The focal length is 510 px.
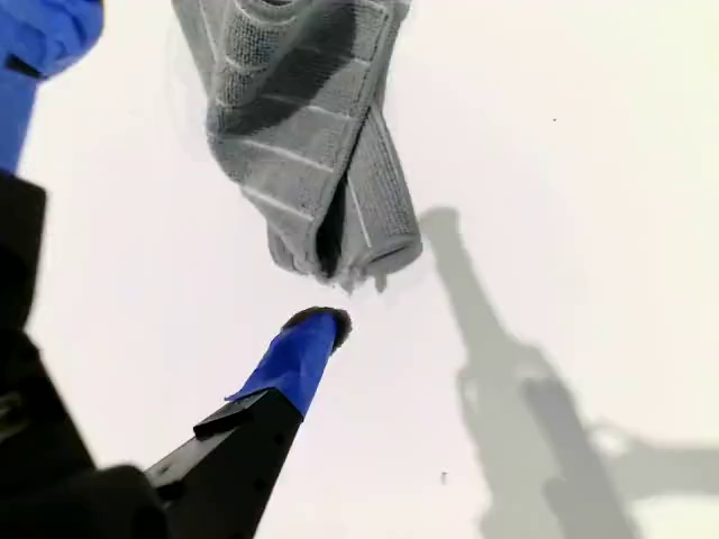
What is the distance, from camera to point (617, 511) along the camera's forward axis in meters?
0.18

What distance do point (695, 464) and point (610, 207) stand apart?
0.293 ft

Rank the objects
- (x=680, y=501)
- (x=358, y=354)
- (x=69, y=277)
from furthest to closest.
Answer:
(x=69, y=277)
(x=358, y=354)
(x=680, y=501)

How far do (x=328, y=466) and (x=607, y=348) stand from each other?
0.467 feet

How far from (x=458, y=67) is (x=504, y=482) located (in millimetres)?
164

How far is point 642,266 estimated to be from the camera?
17.2 cm

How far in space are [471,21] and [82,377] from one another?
1.110ft

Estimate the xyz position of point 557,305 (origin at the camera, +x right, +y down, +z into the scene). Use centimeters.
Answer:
(7.2, 1.4, 18.9)

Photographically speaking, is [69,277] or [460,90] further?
[69,277]

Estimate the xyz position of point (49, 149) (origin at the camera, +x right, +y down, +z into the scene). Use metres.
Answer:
(-0.232, -0.088, 0.377)

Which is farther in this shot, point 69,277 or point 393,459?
point 69,277

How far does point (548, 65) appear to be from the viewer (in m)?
0.18

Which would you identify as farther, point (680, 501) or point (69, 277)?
point (69, 277)

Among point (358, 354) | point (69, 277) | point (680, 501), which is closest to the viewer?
point (680, 501)

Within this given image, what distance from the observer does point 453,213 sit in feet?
0.68

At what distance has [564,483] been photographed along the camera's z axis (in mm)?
189

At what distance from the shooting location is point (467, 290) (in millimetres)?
209

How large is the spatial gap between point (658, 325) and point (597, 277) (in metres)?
0.02

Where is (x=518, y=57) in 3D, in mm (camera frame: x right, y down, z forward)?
(57, -78, 188)

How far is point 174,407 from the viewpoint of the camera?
11.90 inches

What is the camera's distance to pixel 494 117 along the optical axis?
0.640 feet

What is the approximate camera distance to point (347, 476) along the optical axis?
0.24 m
